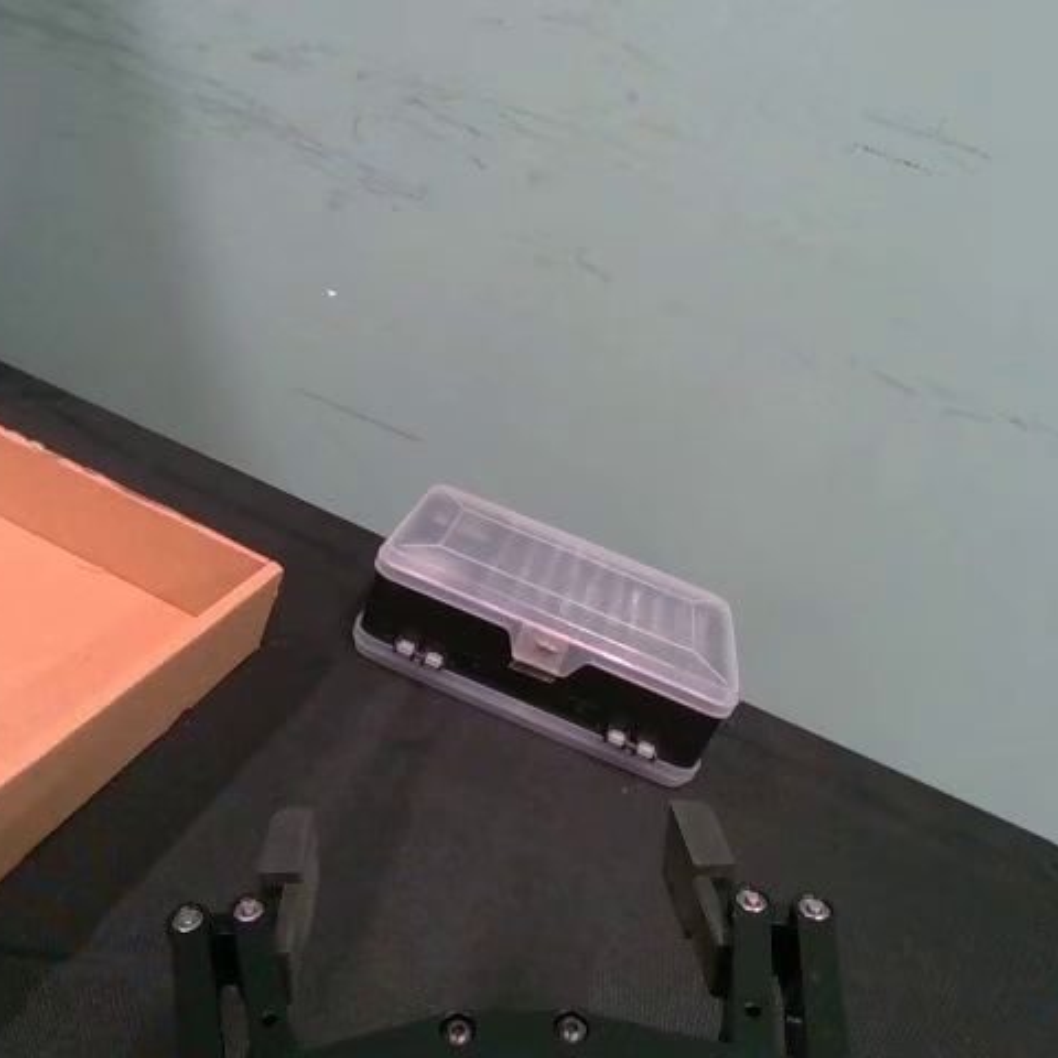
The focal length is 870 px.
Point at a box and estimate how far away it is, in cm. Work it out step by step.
Location: (538, 627)
Edge pixels: (378, 559), (732, 708)
Span in pixels = √((732 - 378)² + (708 - 559)²) = 384 px
Physical span ≈ 15.2 cm
Distance = focal length · physical span / span in pixels = 870 · 15.2 / 384 = 34.4 cm
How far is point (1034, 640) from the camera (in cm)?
61.7
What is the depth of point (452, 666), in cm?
36.5
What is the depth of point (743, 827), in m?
0.355
